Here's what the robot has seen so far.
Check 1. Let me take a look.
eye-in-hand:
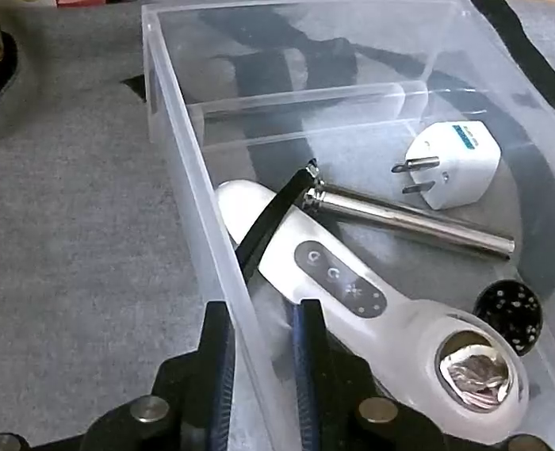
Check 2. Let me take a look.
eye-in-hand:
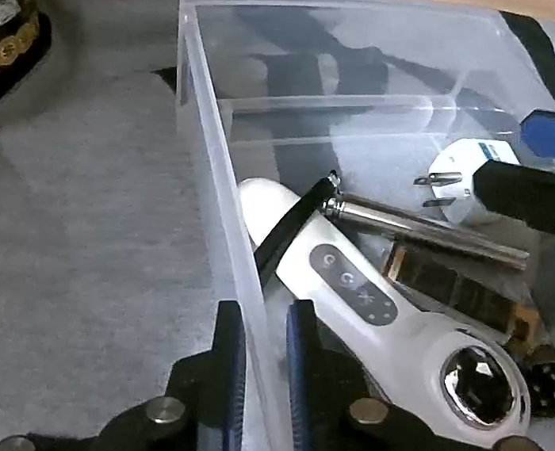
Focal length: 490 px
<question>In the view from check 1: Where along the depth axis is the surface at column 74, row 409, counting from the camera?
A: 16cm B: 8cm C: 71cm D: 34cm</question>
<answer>A</answer>
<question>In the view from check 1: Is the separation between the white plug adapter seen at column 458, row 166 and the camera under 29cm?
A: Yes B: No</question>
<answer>A</answer>
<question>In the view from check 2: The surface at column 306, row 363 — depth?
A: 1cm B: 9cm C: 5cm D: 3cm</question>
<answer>B</answer>
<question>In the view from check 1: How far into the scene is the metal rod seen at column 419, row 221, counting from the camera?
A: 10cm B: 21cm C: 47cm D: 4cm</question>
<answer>B</answer>
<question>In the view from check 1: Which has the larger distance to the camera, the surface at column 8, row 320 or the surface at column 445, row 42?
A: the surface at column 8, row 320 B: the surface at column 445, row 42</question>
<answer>B</answer>
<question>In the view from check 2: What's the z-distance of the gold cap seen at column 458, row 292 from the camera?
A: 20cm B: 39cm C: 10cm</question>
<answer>A</answer>
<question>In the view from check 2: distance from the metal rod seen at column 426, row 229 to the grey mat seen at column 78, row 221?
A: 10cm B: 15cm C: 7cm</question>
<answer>B</answer>
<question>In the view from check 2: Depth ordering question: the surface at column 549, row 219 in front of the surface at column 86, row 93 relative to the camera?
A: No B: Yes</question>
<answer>B</answer>
